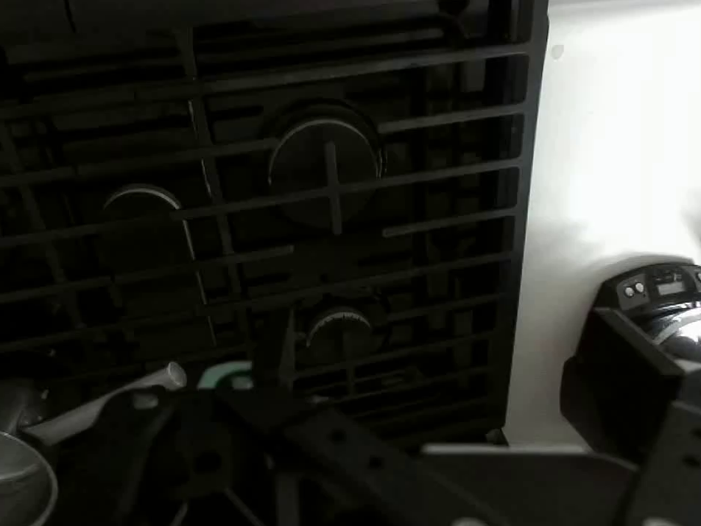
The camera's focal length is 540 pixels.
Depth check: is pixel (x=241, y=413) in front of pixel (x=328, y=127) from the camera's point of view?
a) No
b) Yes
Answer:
b
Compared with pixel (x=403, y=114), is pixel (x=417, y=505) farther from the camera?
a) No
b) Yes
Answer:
a
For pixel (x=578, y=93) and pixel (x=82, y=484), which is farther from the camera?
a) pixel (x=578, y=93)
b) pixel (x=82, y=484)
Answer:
a
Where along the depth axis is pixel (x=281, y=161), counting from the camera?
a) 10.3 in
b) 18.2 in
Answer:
b
